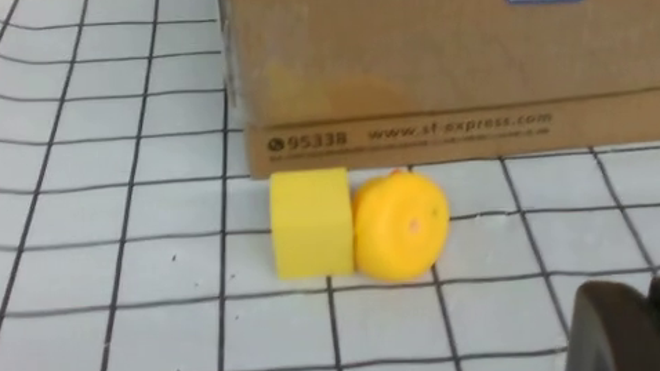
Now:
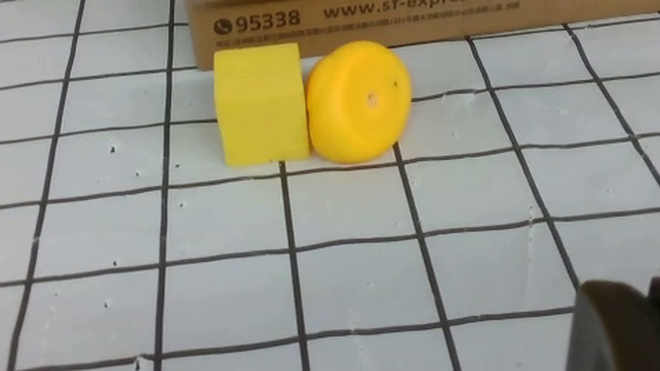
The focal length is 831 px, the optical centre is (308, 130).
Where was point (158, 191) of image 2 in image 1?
[215, 301]
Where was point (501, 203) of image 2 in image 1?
[531, 329]
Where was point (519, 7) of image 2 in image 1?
[549, 133]
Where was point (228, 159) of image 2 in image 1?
[280, 272]
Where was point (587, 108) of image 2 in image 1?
[611, 235]
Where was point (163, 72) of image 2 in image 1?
[219, 180]
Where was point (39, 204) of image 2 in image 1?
[108, 310]
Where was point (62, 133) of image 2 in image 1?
[128, 238]
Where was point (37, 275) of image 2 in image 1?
out of view
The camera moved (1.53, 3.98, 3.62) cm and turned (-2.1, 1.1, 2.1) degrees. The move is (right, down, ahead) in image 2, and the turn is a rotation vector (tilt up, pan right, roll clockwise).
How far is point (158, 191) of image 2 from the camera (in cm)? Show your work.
Match in image 1: (215, 301)
Lens distortion: small
With the camera's turn undone = (215, 301) rotated by (2.1, -1.1, -2.1) degrees = (205, 273)
Parallax in y = 273 - 191 = 82 px
Pixels from centre = 273 - 130 = 143 px
Depth = (focal length * move down - pixels from centre * move ahead) / parallax = (831 * 3.98 - 143 * 3.62) / 82 = (3307.38 - 517.66) / 82 = 2789.72 / 82 = 34.0 cm
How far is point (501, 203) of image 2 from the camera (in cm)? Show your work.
Match in image 1: (531, 329)
Lens distortion: small
With the camera's turn undone = (531, 329) rotated by (2.1, -1.1, -2.1) degrees = (519, 288)
Parallax in y = 288 - 203 = 85 px
Pixels from centre = 288 - 130 = 158 px
Depth = (focal length * move down - pixels from centre * move ahead) / parallax = (831 * 3.98 - 158 * 3.62) / 85 = (3307.38 - 571.96) / 85 = 2735.42 / 85 = 32.2 cm
